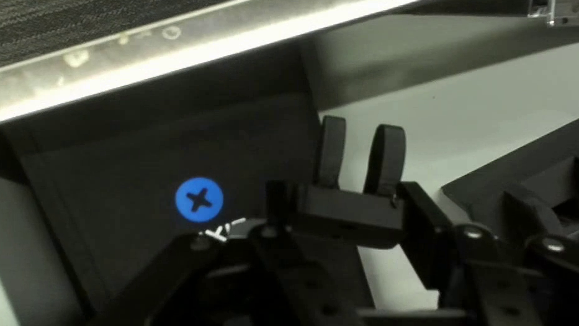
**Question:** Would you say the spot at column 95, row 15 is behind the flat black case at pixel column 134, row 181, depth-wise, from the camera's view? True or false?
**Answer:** true

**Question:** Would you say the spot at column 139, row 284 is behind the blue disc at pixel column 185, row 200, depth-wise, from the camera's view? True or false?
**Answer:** false

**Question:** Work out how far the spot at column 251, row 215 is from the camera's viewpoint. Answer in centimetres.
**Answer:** 20.3 centimetres

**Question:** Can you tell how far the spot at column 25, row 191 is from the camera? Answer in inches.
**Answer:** 8.3 inches

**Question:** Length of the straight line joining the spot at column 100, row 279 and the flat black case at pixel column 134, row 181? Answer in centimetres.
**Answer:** 5.0 centimetres

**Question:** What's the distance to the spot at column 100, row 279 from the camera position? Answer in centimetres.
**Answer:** 20.4 centimetres

